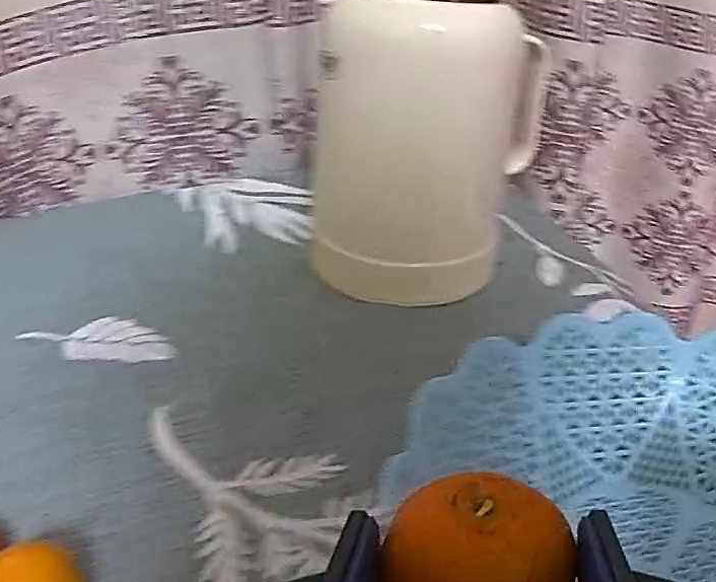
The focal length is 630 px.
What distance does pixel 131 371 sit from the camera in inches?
12.57

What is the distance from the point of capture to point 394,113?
0.332m

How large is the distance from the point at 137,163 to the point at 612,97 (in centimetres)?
54.1

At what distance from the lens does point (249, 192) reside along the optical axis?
0.503m

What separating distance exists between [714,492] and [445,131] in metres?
0.234

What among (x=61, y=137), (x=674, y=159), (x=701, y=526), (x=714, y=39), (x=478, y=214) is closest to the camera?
(x=701, y=526)

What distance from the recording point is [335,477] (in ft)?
0.854

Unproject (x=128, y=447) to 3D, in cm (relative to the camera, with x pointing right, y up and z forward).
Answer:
(-11.0, -6.9, 27.4)

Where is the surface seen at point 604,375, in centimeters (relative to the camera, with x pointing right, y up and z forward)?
(11.3, -3.8, 26.9)

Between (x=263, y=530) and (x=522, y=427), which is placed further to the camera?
(x=522, y=427)

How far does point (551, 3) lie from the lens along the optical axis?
1.765 feet

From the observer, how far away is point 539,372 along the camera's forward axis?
0.264 metres

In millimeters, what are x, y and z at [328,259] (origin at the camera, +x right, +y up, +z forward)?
(-19, 20, 396)

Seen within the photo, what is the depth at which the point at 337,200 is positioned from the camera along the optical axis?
375 mm

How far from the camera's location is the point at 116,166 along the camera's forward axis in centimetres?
55.5

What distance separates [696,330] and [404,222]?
722 millimetres

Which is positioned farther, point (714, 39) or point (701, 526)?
point (714, 39)

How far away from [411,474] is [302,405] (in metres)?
0.106

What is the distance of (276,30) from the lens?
1.717ft

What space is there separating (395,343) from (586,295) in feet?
0.426

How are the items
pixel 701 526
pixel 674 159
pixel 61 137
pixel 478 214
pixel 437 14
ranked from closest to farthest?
pixel 701 526 → pixel 437 14 → pixel 478 214 → pixel 61 137 → pixel 674 159

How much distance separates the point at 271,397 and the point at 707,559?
0.708ft

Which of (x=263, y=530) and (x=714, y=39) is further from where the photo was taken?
(x=714, y=39)
